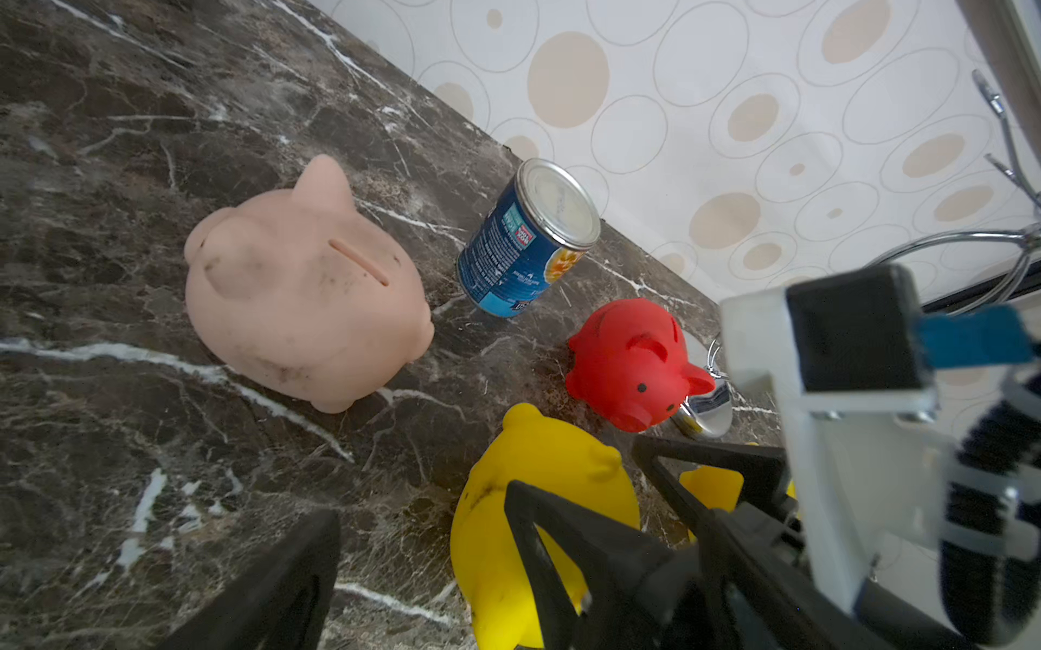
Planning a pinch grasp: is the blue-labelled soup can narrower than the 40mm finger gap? No.
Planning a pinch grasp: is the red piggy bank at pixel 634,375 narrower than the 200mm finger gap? Yes.
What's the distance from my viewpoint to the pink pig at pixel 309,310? Maybe 163mm.
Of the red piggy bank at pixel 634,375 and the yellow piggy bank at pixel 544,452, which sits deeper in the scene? The red piggy bank is more distant.
